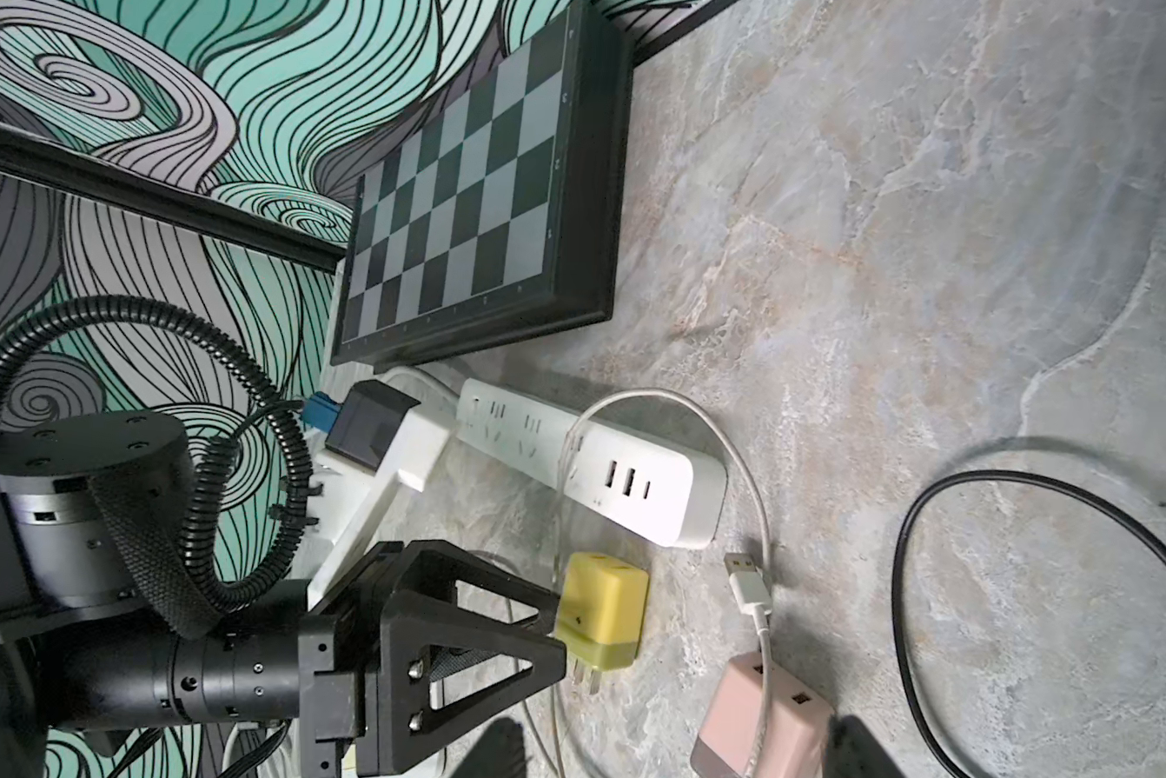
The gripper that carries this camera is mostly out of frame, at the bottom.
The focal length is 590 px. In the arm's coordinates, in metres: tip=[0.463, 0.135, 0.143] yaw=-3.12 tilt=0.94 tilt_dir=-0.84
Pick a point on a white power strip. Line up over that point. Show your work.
White power strip: pixel (644, 481)
Going straight down, the gripper lands at: (949, 643)
Gap right in the image: about -0.122 m
Gap up in the image: about 0.058 m
Image right, in the arm's axes = (cos(yaw), sin(yaw)) = (cos(-3.12), sin(-3.12)) = (-1.000, -0.022)
Image up, in the arm's axes = (-sin(yaw), cos(yaw)) = (0.022, -1.000)
Move = gap right * image right + gap up * image up = -0.122 * (-1.000, -0.022) + 0.058 * (0.022, -1.000) = (0.123, -0.055) m
Target = tip + move = (0.463, 0.135) + (0.123, -0.055) = (0.586, 0.080) m
Distance to move = sqrt(0.123^2 + (-0.055)^2) = 0.135 m
Lined up before moving (within 0.02 m)? 0.135 >= 0.02, so no
